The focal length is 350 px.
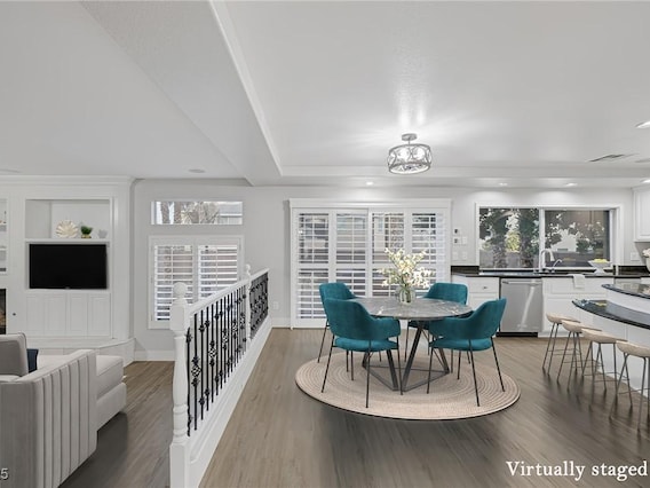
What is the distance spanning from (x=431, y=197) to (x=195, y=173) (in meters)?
3.84

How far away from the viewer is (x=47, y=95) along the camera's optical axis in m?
2.48

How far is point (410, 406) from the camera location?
9.99 ft

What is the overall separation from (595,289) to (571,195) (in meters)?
1.63

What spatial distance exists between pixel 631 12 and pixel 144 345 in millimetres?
6173

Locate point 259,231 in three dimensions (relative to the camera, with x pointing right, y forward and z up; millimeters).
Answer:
(-1091, 5719, 198)

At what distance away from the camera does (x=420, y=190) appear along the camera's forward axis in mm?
5947

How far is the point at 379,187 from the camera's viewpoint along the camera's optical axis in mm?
5818

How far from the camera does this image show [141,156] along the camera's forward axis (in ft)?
13.6

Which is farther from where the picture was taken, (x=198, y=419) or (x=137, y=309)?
(x=137, y=309)

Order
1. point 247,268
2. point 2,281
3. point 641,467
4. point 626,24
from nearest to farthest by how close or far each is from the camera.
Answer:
point 626,24, point 641,467, point 247,268, point 2,281

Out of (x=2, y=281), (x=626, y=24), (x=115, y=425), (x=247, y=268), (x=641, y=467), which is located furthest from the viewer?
(x=2, y=281)

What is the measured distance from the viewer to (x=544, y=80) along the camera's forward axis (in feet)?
8.24

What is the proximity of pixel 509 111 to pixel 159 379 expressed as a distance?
469 cm

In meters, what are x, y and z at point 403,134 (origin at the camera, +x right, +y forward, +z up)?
(0.80, 3.61, 1.12)

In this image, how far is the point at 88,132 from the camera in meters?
3.27

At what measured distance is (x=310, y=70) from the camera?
231 centimetres

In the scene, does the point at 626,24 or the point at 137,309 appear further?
the point at 137,309

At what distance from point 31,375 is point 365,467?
2.05 metres

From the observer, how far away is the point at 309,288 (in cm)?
576

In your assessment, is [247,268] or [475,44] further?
[247,268]

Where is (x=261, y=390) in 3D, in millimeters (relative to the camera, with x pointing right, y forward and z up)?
(-624, 3390, -1424)

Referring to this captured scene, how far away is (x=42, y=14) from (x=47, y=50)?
0.36 metres
